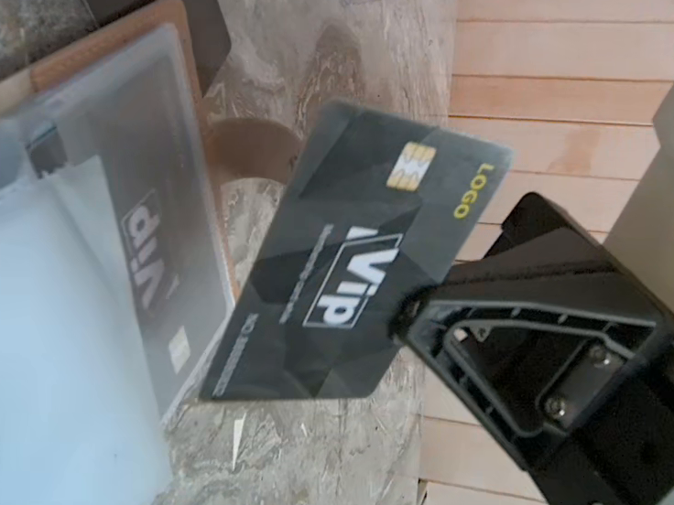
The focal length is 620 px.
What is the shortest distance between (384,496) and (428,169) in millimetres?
477

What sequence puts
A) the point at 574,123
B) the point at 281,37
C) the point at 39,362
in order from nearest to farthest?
the point at 39,362
the point at 281,37
the point at 574,123

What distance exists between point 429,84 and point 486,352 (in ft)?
1.47

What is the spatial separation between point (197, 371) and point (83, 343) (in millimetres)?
58

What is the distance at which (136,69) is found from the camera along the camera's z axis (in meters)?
0.15

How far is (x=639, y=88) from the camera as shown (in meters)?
0.78

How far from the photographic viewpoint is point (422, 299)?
166 millimetres

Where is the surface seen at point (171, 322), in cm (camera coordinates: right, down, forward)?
(-4.6, 1.8, 17.8)

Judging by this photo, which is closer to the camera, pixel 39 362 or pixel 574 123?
pixel 39 362

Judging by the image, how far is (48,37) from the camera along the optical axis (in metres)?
0.14

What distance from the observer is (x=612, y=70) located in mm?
784

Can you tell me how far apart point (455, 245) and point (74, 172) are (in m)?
0.09

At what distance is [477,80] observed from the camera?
2.729 feet

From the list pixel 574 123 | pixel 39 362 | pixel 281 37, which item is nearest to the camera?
pixel 39 362

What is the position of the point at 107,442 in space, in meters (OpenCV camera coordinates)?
(-0.055, 0.042, 0.156)

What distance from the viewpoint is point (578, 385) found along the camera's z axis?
0.645 feet

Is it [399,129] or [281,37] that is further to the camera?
[281,37]

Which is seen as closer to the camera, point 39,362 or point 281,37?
point 39,362

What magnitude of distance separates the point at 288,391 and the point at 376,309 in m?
0.03

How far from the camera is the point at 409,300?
0.17 metres

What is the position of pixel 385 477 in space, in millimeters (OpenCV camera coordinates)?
(43, 180, 557)

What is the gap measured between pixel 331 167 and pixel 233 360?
0.06m

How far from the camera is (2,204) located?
11.8 cm
